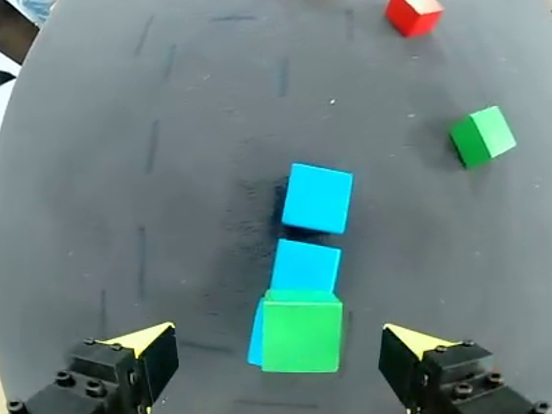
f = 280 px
Compared to 1.6 in, is the end blue cube @ (320, 191) wider? Yes or no?

no

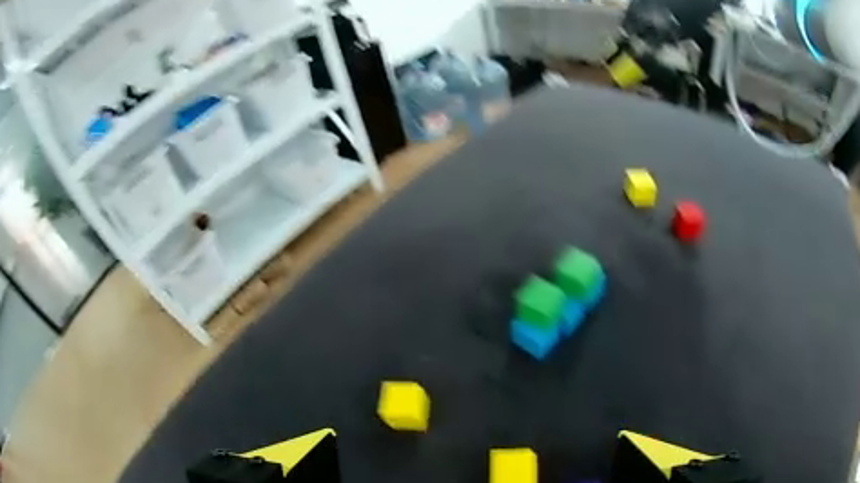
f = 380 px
Compared to 2.2 in, is the green cube @ (539, 298) wider? Yes or no?

no

